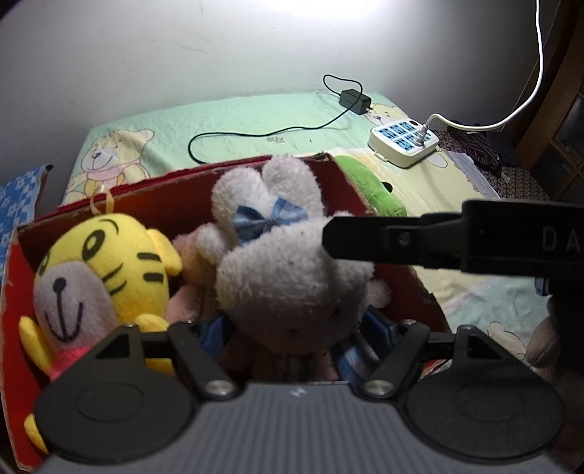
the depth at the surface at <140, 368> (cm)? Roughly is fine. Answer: Close to 6 centimeters.
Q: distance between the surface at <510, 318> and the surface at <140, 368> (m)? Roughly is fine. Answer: approx 0.45 meters
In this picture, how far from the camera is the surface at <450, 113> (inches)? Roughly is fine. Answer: Somewhere near 34 inches.
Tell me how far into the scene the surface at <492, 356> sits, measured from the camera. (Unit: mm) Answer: Looks like 69 millimeters.
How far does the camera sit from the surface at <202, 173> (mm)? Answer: I'd say 195 millimeters.
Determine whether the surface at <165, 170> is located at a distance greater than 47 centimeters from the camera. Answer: Nope.
